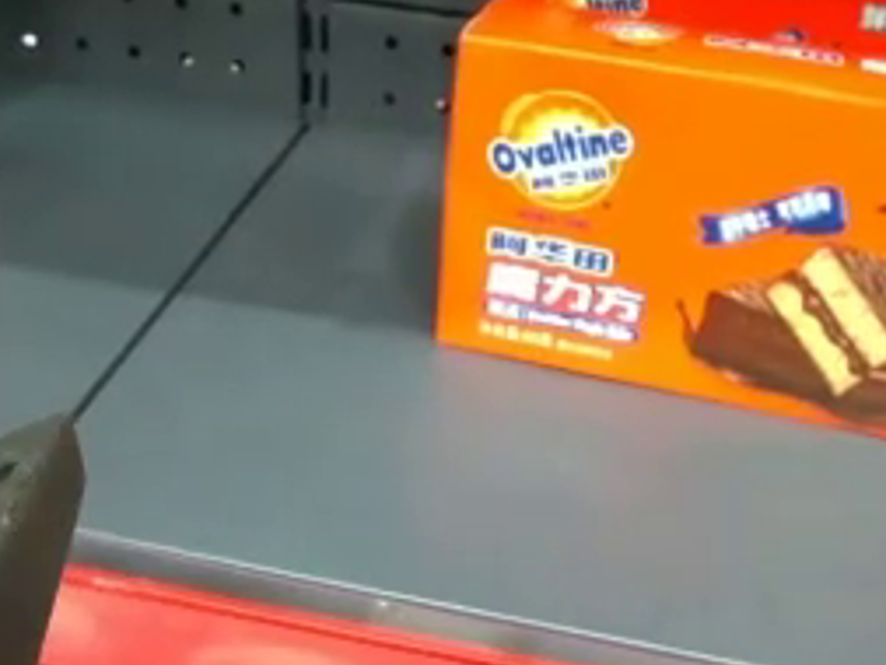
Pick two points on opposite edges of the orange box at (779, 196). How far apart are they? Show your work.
True size ≈ 10.2 cm
Edge pixels: (747, 403), (803, 47)
Size in the image = sqrt((803 - 747)^2 + (403 - 47)^2) = 360 px
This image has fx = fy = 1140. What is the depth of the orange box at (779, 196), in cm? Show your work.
Distance from the camera = focal length * true size / size in the image = 1140 * 10.2 / 360 = 32.3 cm
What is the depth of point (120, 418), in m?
0.328
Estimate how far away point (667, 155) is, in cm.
31.5
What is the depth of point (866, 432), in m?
0.346
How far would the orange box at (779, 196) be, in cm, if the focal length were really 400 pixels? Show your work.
Distance from the camera = focal length * true size / size in the image = 400 * 10.2 / 360 = 11.3 cm
